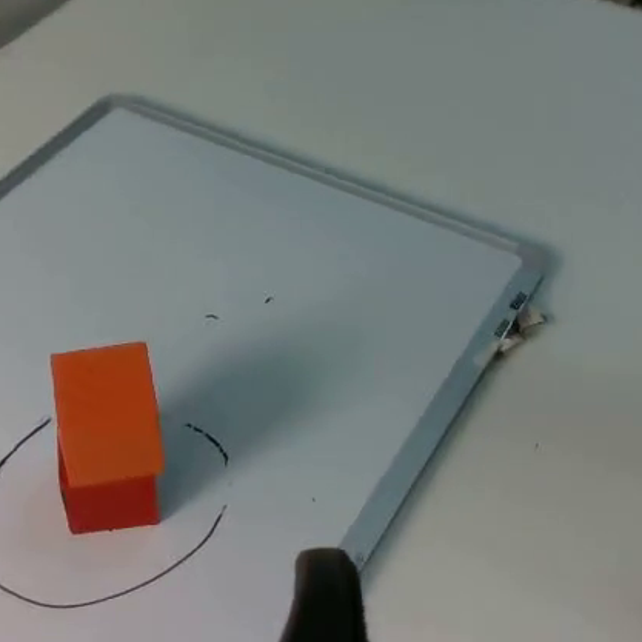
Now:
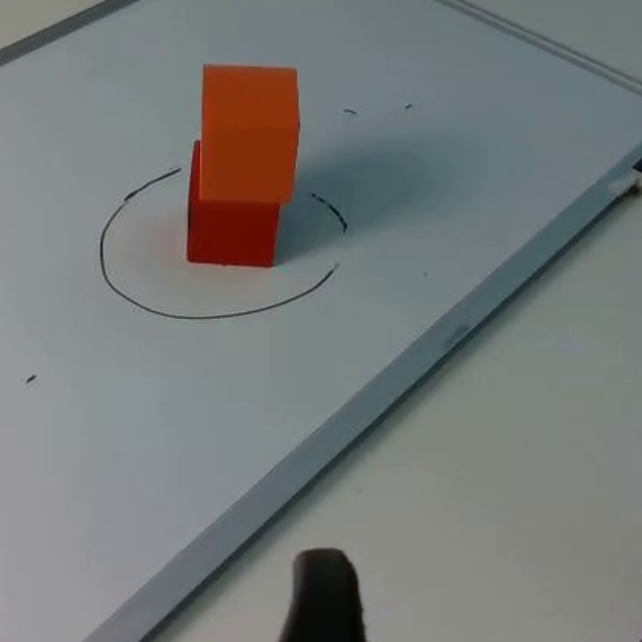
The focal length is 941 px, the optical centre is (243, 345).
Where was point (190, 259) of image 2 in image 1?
[74, 532]
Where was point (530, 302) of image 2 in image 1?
[420, 508]
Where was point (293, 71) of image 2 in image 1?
[143, 345]
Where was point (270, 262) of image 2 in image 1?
[156, 519]
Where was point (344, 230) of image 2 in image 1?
[225, 463]
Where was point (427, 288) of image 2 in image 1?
[318, 515]
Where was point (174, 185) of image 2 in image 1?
[46, 440]
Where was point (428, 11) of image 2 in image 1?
[273, 185]
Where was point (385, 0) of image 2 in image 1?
[229, 179]
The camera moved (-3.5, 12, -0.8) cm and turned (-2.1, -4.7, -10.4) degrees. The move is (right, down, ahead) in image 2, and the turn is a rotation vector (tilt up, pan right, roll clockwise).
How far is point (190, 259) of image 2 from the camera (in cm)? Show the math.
Match in image 1: (74, 532)
Lens distortion: small
With the camera's turn undone = (74, 532) rotated by (2.1, 4.7, 10.4) degrees = (126, 469)
Disparity in y = 469 - 259 = 210 px
Pixels from centre = 469 - 345 = 124 px
Depth = (focal length * move down - pixels from centre * move ahead) / disparity = (941 * 12 - 124 * (-0.8)) / 210 = (11292 - (-99.2)) / 210 = 11391.2 / 210 = 54.2 cm
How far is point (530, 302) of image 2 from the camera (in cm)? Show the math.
Match in image 1: (420, 508)
Lens distortion: small
With the camera's turn undone = (420, 508) rotated by (2.1, 4.7, 10.4) degrees = (470, 512)
Disparity in y = 512 - 302 = 210 px
Pixels from centre = 512 - 345 = 167 px
Depth = (focal length * move down - pixels from centre * move ahead) / disparity = (941 * 12 - 167 * (-0.8)) / 210 = (11292 - (-133.6)) / 210 = 11425.6 / 210 = 54.4 cm
